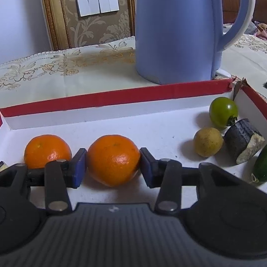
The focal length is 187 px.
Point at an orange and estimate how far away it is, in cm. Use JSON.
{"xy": [114, 160], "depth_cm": 12.3}
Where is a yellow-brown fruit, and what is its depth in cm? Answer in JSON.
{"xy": [208, 142], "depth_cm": 15.0}
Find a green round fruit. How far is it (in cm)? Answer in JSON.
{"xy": [223, 111], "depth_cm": 17.2}
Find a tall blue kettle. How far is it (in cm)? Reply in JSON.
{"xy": [179, 16], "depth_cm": 21.8}
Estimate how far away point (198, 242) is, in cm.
4.1
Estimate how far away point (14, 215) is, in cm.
5.1
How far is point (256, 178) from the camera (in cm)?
12.0
